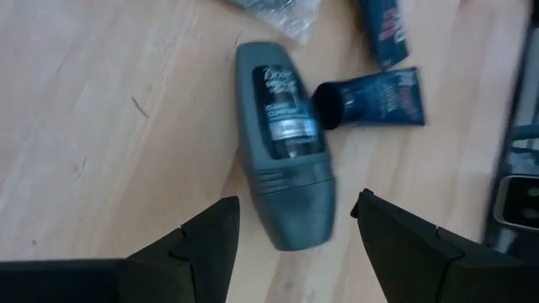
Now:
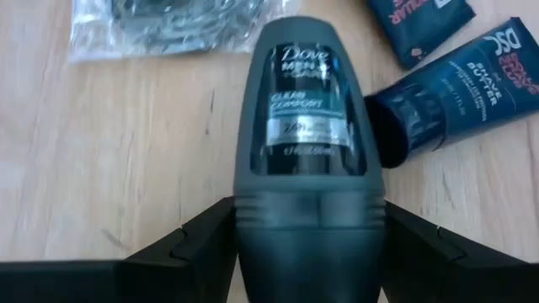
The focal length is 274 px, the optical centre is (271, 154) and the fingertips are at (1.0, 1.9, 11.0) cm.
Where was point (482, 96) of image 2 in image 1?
[385, 105]
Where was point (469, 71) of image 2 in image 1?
[383, 89]
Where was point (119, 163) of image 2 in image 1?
[159, 55]
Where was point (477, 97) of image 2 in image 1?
[382, 104]
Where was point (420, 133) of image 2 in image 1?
[349, 114]
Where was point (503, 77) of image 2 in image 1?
[399, 98]
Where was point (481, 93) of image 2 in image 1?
[384, 102]
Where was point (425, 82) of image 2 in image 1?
[362, 86]
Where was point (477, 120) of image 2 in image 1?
[378, 117]
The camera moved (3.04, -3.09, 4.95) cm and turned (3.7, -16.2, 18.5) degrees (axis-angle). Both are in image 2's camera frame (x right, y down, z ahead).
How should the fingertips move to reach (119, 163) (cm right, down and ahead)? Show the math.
Same point in image 1: (159, 55)
Lens distortion: small
Without the rotation = (159, 55) rotated by (-3.7, 16.2, -18.5) degrees = (222, 106)
Parallax in x = 222 − 119 = 103 px
Pixels from centre = 222 − 271 = -49 px
Depth = (focal length × move right − pixels from centre × move ahead) ÷ parallax = (274 × 3.04 − (-49) × 4.95) ÷ 103 = (832.96 − (-242.55)) ÷ 103 = 1075.51 ÷ 103 = 10.4 cm
Right of the camera = (x − centre x) × depth ÷ focal length = (119 − 271) × 10.4 ÷ 274 = -5.8 cm
Down from the camera = (y − centre y) × depth ÷ focal length = (163 − 154) × 10.4 ÷ 274 = 0.3 cm
From the fingertips = (right, down, depth) − fingertips = (-5.8, 0.3, 10.4) − (1.0, 1.9, 11.0) = (-6.8, -1.6, -0.6) cm
Between the fingers? no
